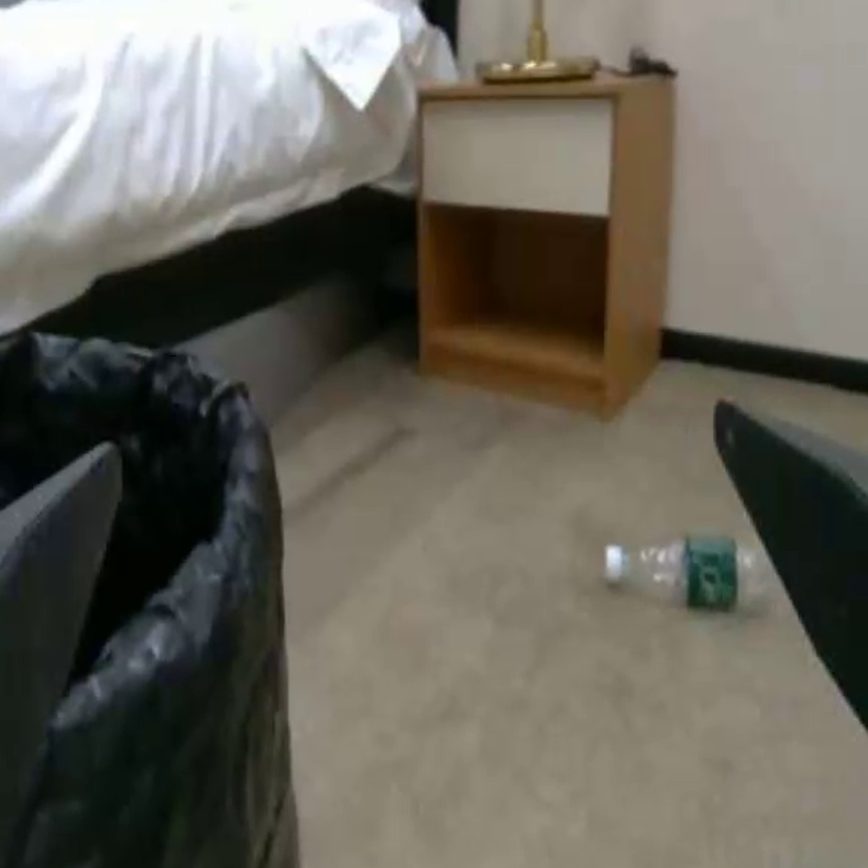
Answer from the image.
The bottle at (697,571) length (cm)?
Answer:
about 20.4 cm
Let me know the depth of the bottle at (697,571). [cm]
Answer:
about 86.2 cm
